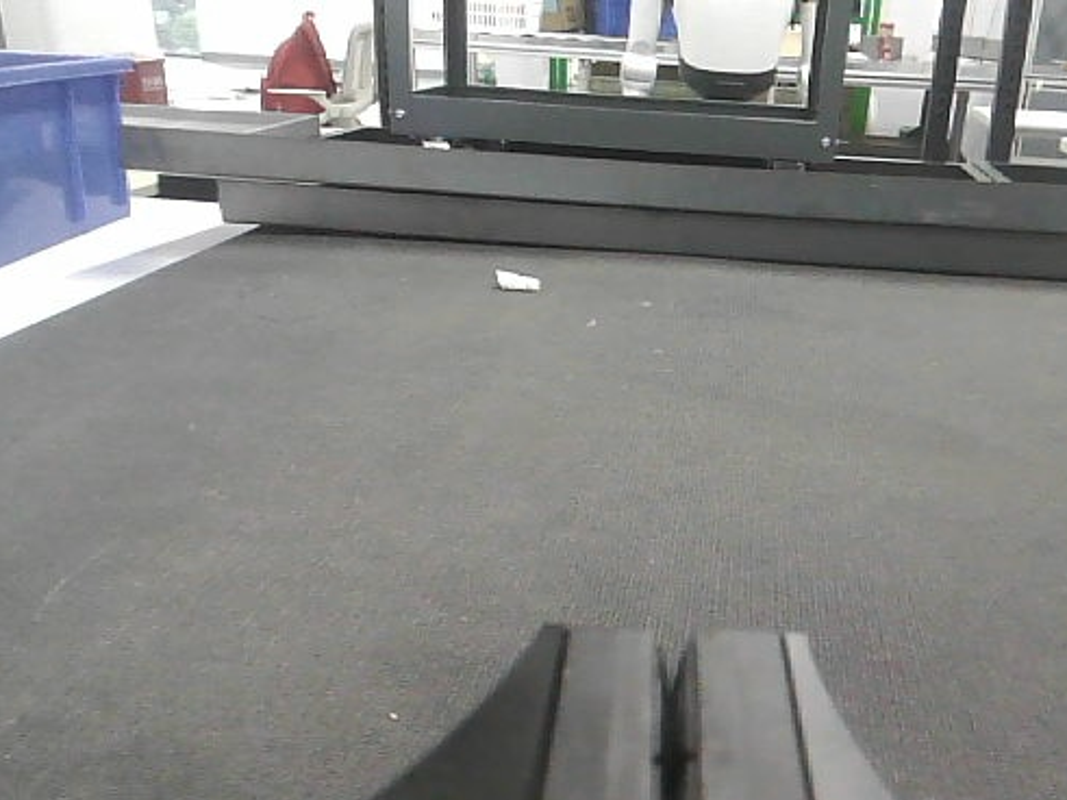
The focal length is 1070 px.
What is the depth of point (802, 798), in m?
0.088
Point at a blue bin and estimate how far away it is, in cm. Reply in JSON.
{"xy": [44, 153], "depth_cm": 85.7}
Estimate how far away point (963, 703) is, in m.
0.365
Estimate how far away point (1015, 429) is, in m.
0.613
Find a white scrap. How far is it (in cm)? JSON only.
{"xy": [516, 281], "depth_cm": 84.9}
